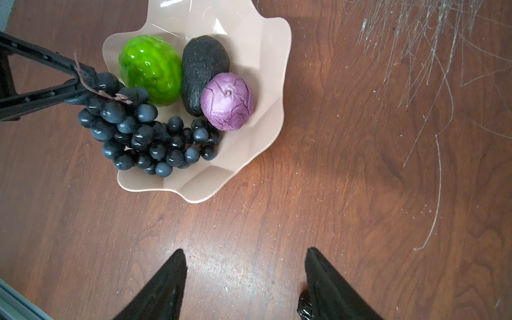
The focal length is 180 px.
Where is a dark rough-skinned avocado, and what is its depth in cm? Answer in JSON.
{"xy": [205, 58], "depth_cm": 20.6}
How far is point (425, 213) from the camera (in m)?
0.19
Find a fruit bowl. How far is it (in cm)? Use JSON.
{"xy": [255, 38], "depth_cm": 21.3}
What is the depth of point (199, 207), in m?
0.25
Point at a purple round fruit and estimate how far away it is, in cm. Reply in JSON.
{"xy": [226, 98], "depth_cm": 18.3}
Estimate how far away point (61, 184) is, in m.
0.33
